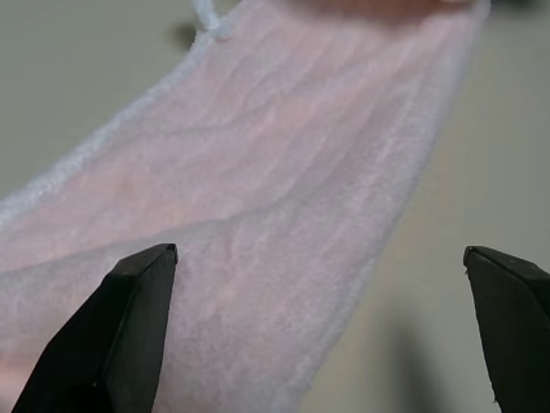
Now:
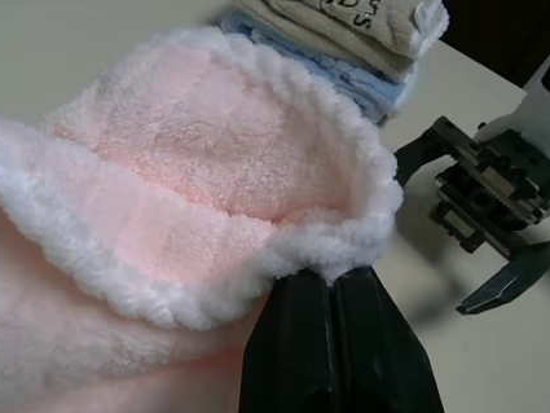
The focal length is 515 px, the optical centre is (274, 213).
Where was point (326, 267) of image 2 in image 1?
moved
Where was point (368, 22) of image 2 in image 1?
out of view
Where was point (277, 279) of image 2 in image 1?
on the gripper
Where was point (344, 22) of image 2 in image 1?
out of view
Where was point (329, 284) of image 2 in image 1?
on the gripper
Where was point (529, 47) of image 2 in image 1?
out of view
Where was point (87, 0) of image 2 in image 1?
out of view
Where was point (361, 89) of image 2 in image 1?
out of view
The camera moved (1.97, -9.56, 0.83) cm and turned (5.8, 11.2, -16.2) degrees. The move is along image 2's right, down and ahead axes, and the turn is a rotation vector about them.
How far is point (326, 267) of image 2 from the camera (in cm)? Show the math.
In image 1: it moved, so can't triangulate
Estimated depth: about 10.2 cm
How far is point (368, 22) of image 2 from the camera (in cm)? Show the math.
In image 1: out of view, so can't triangulate
Estimated depth: about 40.2 cm
